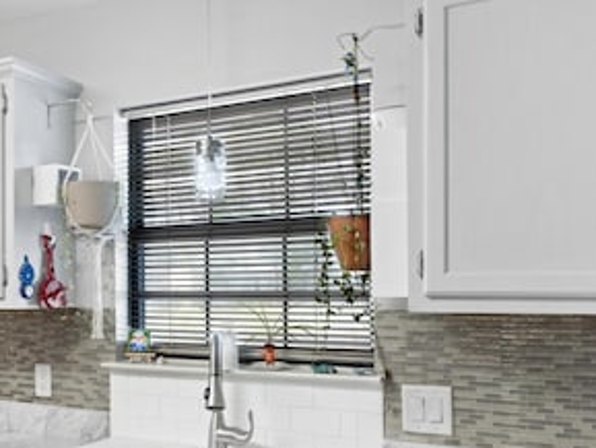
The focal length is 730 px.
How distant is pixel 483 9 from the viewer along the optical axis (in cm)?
174

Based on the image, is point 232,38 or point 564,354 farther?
point 232,38

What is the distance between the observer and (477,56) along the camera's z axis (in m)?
1.73

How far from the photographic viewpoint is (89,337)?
2517 mm

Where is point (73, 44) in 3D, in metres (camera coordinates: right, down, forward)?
(-0.83, -0.66, 2.65)

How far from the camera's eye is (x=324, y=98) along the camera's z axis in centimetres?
233

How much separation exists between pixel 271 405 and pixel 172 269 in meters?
0.64

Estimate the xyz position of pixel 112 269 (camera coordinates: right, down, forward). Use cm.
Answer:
(-65, 16, 249)

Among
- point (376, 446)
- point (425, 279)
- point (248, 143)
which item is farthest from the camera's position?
point (248, 143)

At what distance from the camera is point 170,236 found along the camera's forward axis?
100 inches

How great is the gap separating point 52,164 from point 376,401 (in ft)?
4.40

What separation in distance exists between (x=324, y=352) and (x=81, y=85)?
1286mm

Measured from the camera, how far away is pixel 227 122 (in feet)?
8.10

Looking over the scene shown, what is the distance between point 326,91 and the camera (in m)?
2.32

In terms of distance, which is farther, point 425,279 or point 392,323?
point 392,323

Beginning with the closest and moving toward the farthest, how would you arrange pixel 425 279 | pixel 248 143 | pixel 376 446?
pixel 425 279
pixel 376 446
pixel 248 143

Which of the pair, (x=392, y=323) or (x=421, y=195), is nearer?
(x=421, y=195)

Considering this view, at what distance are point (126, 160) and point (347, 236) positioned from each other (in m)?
0.94

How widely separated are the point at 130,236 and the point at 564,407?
1507 mm

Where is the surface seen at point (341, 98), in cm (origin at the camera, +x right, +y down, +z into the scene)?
(12, -38, 230)

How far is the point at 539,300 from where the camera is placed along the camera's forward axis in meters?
1.65

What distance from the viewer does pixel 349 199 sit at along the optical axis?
2293mm

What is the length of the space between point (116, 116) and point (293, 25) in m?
0.70
